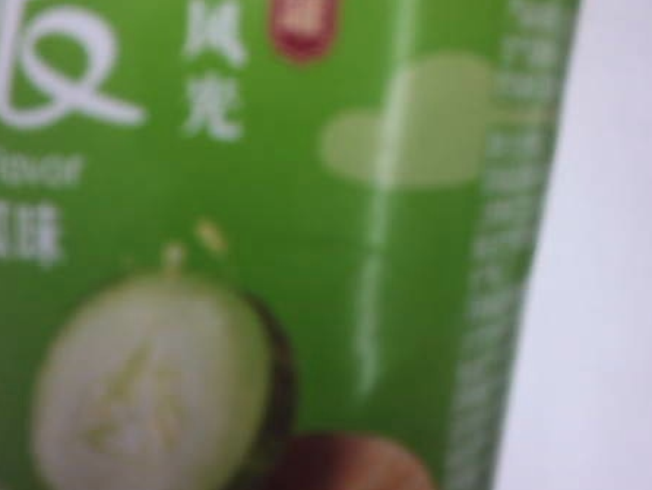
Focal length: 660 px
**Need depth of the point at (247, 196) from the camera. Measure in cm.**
5.3 cm.

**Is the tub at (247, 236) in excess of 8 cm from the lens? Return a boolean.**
false

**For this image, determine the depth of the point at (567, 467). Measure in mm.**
The depth is 263 mm.

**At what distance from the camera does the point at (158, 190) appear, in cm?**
I'd say 5.3 cm.

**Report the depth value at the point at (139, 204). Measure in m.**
Close to 0.053 m.

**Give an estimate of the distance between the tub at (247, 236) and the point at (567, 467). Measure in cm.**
24.6 cm or so.

